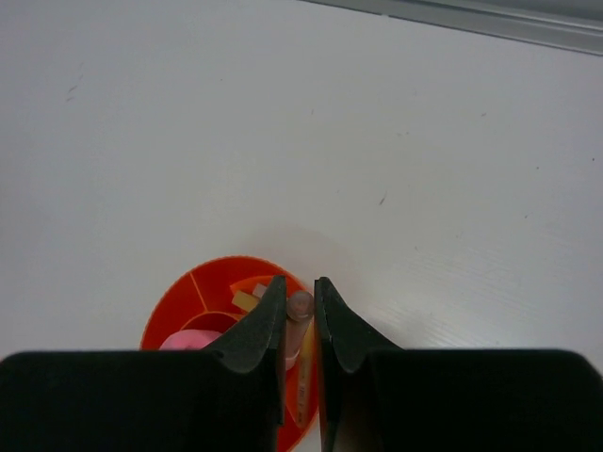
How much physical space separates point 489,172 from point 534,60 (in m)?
0.132

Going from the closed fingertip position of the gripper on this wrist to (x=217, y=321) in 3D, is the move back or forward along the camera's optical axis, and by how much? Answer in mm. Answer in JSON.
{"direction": "forward", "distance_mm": 104}

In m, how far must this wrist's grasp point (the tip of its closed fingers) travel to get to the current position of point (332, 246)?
0.220

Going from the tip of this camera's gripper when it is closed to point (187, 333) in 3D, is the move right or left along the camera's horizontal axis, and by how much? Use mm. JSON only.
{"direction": "left", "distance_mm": 67}

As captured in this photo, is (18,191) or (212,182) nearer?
(212,182)

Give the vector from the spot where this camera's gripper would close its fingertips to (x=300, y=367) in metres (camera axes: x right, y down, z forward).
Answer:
(-0.003, 0.073, 0.105)

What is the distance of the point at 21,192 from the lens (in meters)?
0.492

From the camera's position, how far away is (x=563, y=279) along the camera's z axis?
310mm

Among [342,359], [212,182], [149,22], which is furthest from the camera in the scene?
[149,22]

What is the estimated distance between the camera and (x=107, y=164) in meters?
0.470

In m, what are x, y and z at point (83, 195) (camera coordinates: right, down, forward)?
(-0.285, -0.045, 0.465)

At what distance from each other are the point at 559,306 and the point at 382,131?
229 mm

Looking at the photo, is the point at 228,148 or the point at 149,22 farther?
the point at 149,22

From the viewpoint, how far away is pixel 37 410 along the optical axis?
1.18 inches

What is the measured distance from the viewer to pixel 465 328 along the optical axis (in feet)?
1.043

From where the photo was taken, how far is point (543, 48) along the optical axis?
37.3cm

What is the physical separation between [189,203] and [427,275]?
0.267 metres

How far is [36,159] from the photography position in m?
0.504

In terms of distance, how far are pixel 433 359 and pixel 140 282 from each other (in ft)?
1.395

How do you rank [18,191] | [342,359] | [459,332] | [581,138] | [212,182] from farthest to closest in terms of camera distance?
1. [18,191]
2. [212,182]
3. [581,138]
4. [459,332]
5. [342,359]

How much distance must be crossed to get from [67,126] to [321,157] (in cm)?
37.1

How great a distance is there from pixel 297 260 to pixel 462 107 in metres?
0.229

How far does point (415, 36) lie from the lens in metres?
0.414

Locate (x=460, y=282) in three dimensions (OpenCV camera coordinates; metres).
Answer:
(0.135, 0.047, 0.329)

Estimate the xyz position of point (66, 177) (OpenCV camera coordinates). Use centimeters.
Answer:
(-31.7, -7.0, 48.0)

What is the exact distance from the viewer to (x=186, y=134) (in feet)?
1.488

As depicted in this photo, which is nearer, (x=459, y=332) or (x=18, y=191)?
(x=459, y=332)
